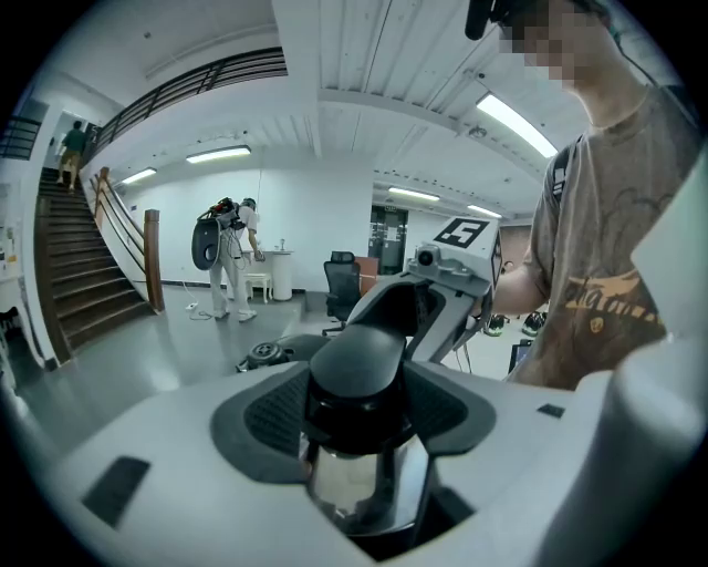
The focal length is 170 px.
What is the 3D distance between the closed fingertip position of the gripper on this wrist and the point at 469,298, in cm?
11.1

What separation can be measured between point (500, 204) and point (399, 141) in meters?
3.774

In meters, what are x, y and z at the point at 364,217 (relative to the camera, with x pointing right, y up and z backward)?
(0.175, 1.118, -2.790)

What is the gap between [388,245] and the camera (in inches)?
200.40

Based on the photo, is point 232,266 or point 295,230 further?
point 295,230

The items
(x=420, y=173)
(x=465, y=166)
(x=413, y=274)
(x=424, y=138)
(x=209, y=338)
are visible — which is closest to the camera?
(x=413, y=274)

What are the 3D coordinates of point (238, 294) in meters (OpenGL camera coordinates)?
(-1.331, -0.142, -1.685)

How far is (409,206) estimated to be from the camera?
437.9 centimetres

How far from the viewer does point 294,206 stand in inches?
100.67

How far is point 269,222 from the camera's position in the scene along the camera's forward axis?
253.7 centimetres

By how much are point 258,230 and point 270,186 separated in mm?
783

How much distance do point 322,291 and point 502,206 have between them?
5504mm

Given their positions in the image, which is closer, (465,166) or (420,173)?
(465,166)

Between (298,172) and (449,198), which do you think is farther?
(449,198)

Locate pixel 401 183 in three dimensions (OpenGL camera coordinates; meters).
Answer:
(1.063, 2.252, -3.413)

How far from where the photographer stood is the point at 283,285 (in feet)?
7.877

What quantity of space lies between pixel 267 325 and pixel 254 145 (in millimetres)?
2971

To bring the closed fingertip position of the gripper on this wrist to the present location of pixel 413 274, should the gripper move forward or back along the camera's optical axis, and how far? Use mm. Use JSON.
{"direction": "forward", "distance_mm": 92}

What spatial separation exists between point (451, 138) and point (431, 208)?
9.754 ft

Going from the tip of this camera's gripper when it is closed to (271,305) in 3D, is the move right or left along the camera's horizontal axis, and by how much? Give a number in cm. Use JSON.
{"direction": "left", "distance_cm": 120.2}

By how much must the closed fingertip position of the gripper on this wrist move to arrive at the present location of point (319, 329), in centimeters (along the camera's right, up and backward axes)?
(-45.9, -55.8, -194.7)

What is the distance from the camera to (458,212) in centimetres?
442.6

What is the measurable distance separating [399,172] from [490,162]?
5.849ft

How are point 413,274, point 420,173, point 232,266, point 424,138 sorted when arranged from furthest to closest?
point 420,173, point 424,138, point 232,266, point 413,274

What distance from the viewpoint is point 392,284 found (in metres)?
0.195

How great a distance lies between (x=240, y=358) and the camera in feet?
3.657

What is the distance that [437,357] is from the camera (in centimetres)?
11.2
